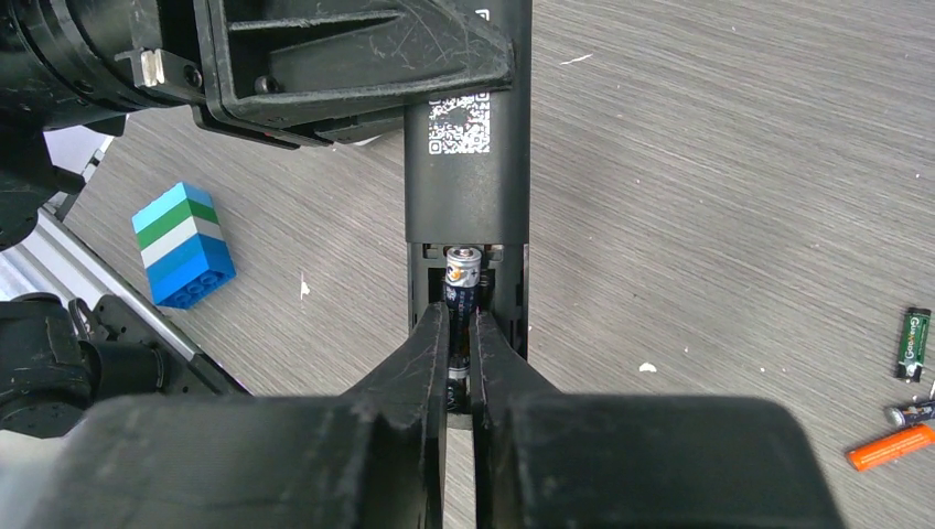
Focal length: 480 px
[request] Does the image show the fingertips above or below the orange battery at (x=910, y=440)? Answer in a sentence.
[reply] In the image, the fingertips are above the orange battery at (x=910, y=440).
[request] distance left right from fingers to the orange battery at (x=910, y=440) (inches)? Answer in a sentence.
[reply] The off-center distance of the orange battery at (x=910, y=440) from the gripper centerline is 9.6 in to the right.
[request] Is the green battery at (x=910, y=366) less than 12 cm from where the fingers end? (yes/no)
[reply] No.
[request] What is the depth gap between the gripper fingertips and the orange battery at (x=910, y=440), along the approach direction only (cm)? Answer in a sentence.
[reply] Only counting the approach direction, the orange battery at (x=910, y=440) is forward of the fingertip plane by 1.0 cm.
